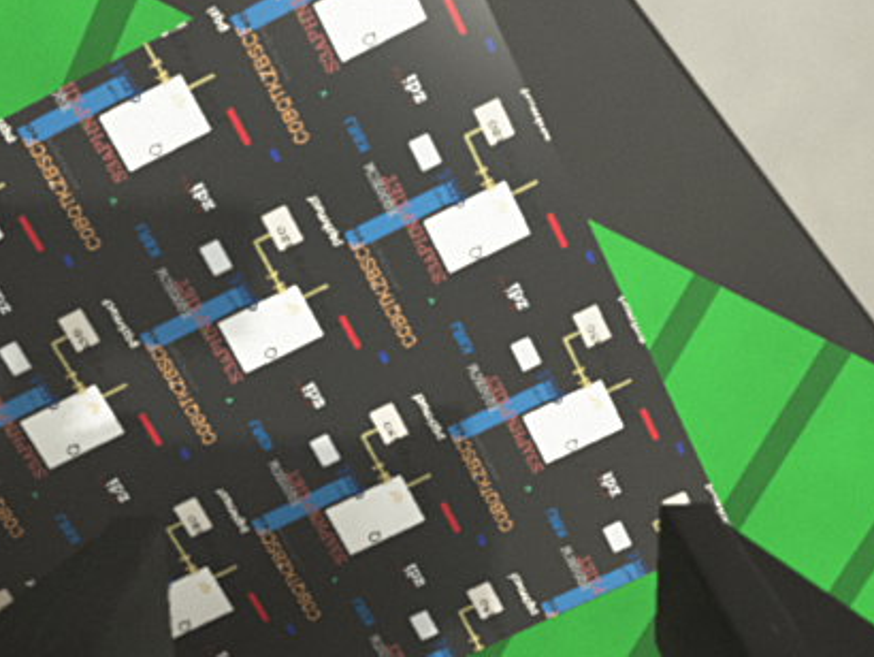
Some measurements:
> Is it a move to the right to line the TCP up with the book?
A. Yes
B. No
B.
> Is it a move to the right to line the TCP up with point (565, 498)?
A. No
B. Yes
B.
> Is it a move to the right to line the TCP up with point (516, 649)?
A. Yes
B. No
A.
> Distance from the jaw tips to the book along the approach axis?
A. 17.0 centimeters
B. 3.2 centimeters
C. 9.7 centimeters
D. 5.5 centimeters
C.
